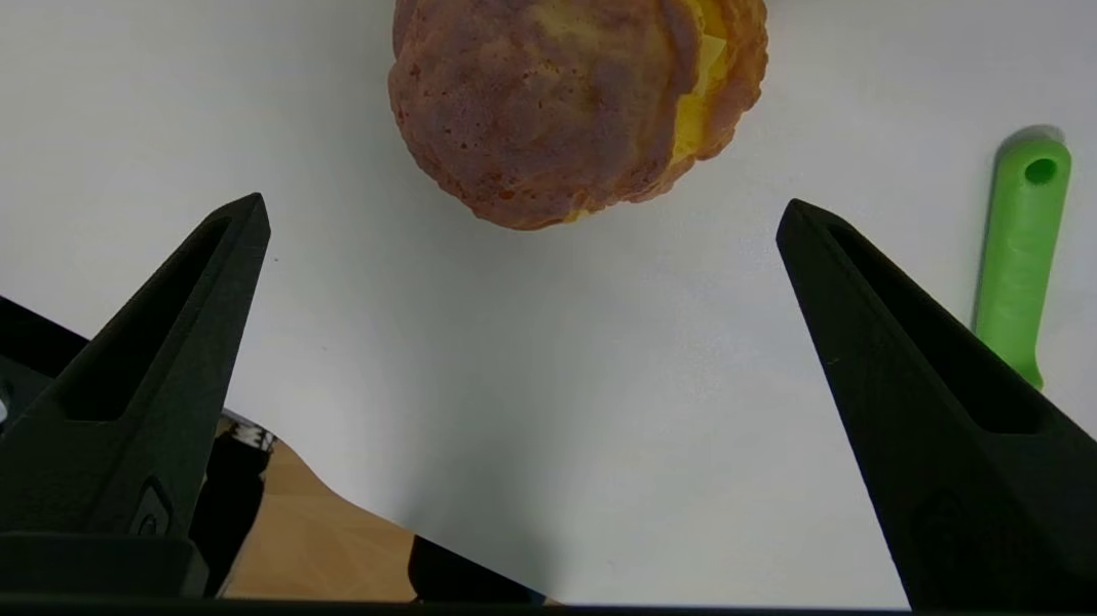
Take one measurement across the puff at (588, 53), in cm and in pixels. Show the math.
True span ≈ 7.4 cm
Edges: (393, 53), (767, 53)
Span in pixels = 767 - 393 = 374 px
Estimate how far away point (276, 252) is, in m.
0.227
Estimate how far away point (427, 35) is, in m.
0.119
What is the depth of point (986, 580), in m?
0.067
